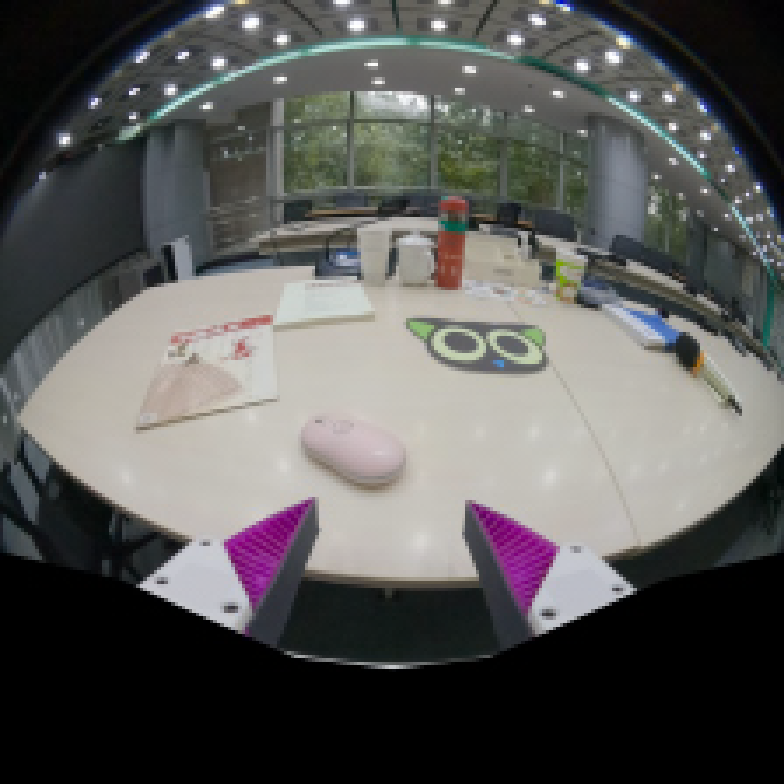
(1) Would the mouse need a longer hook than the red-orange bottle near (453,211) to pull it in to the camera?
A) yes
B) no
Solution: B
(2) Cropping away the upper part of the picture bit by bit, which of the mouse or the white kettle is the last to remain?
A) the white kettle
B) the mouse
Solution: B
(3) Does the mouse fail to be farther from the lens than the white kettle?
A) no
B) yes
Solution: B
